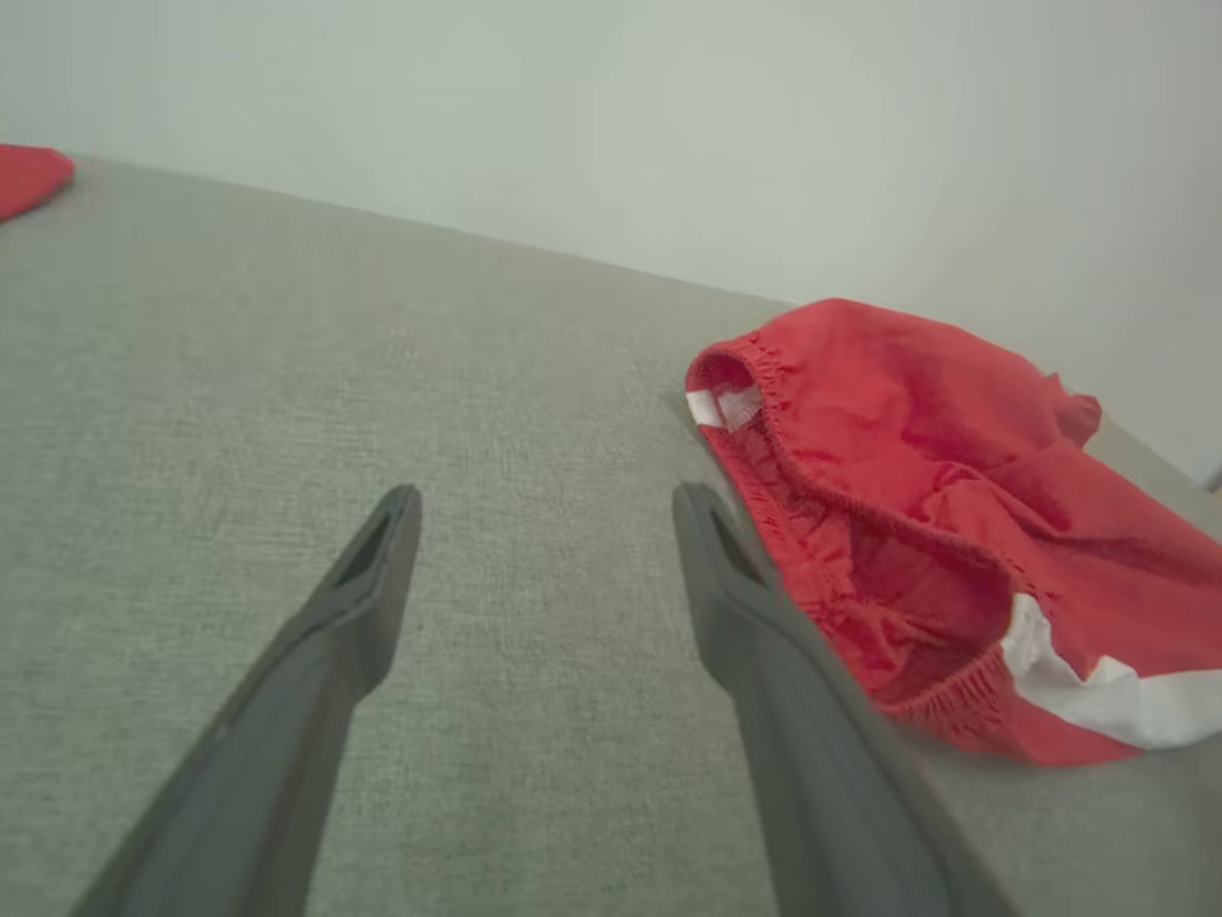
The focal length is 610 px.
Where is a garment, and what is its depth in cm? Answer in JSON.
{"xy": [1034, 613], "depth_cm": 18.8}
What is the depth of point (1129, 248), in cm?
75.2
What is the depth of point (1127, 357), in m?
0.86
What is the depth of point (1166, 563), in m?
0.27
